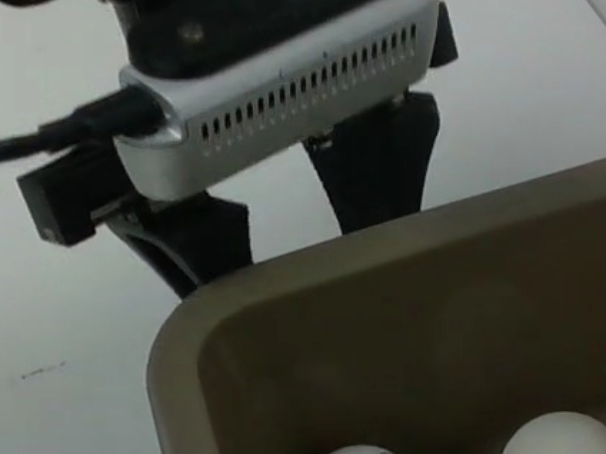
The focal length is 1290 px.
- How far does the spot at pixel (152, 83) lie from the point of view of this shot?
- Its depth is about 11.6 in.
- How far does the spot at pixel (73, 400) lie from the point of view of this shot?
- Its depth is about 17.7 in.
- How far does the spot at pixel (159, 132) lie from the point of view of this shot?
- Its depth is about 11.7 in.
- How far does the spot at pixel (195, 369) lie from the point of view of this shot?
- Its depth is about 13.4 in.
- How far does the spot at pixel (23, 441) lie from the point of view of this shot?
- Its depth is about 17.4 in.
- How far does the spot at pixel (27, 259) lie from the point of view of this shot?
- Its depth is about 19.4 in.
